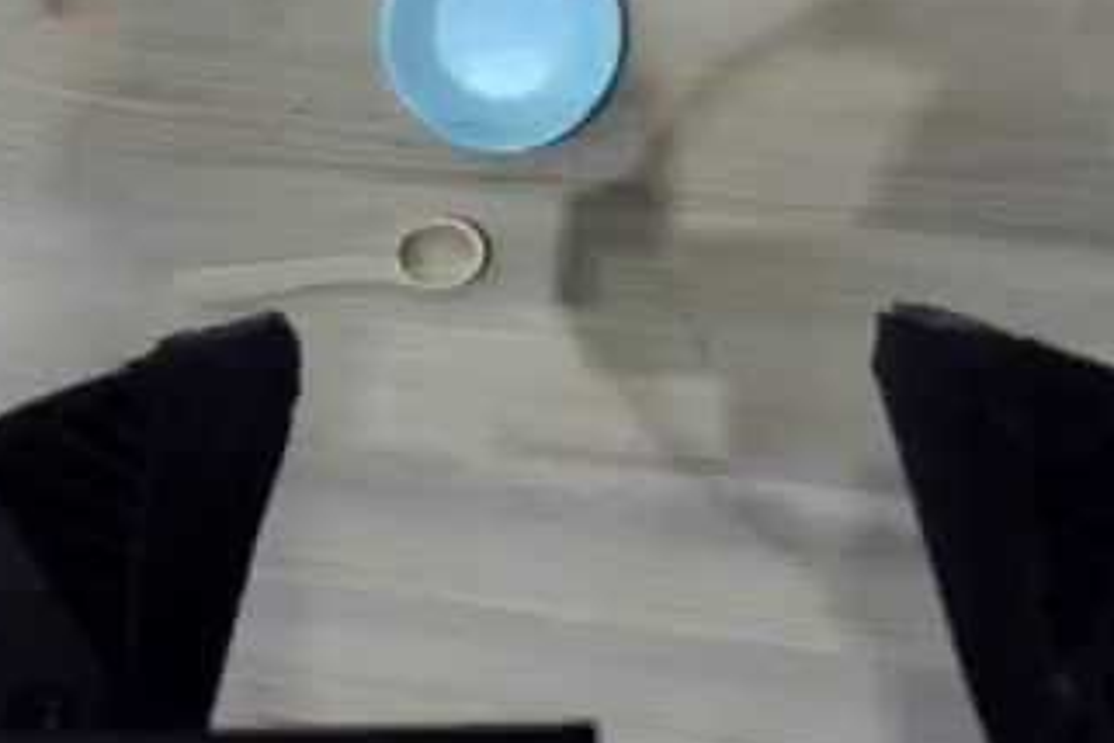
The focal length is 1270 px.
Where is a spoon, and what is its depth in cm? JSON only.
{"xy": [324, 269], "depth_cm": 43.7}
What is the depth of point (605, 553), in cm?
43.8
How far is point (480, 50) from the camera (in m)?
0.418
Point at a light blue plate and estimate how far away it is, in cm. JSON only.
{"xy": [498, 26], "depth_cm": 41.6}
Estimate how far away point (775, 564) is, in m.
0.431
